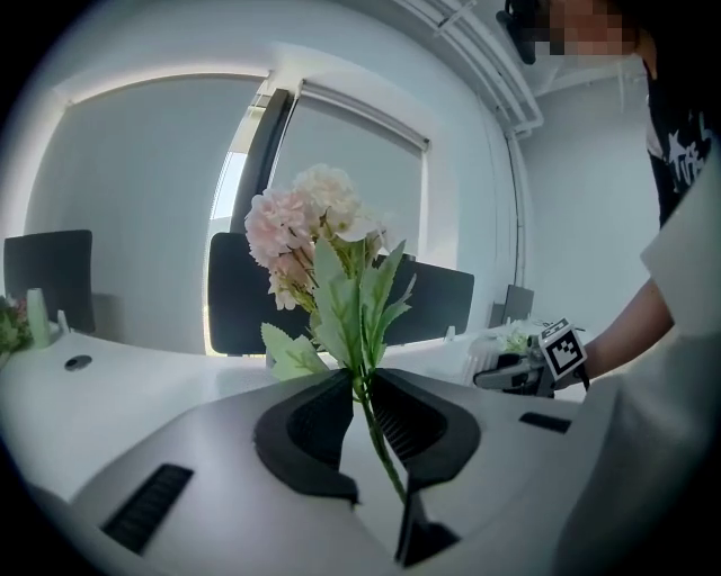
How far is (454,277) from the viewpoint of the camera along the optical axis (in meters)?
0.524

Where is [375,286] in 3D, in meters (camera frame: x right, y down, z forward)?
(0.010, -0.001, 0.105)

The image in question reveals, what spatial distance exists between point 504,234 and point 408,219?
2.663ft

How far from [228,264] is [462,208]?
0.868 m

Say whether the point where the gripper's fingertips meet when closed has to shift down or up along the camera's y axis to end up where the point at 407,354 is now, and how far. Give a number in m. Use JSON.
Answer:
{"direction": "down", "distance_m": 0.132}

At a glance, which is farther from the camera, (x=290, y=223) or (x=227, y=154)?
(x=227, y=154)

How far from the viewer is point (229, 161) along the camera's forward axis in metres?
0.409

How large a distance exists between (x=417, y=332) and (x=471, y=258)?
1.698ft

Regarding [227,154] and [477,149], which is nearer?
[227,154]

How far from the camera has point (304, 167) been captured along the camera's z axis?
53.0cm

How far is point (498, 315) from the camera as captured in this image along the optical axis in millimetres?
936

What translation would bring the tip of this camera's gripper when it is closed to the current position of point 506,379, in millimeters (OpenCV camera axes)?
(223, 92, 89)

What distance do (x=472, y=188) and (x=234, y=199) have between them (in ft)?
3.455

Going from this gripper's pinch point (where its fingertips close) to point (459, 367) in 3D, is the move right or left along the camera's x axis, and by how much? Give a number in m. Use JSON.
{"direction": "right", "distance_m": 0.245}

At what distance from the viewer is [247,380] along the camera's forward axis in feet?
0.794

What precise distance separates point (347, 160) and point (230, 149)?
0.434 meters

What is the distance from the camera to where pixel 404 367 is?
369 millimetres

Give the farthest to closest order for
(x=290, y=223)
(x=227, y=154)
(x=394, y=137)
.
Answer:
(x=394, y=137), (x=227, y=154), (x=290, y=223)

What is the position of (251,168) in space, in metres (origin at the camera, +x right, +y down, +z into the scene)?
(-0.377, -0.419, 0.466)

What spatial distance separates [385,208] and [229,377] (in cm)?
77.1

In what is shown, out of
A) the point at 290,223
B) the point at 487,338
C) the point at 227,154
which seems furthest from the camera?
the point at 227,154

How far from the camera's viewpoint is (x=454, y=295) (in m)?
0.536

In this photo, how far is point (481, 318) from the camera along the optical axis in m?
0.860

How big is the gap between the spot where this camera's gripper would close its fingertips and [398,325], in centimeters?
34.6

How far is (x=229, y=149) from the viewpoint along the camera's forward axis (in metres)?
0.364

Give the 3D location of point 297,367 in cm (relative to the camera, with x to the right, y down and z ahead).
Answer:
(-4.4, 5.8, 11.2)
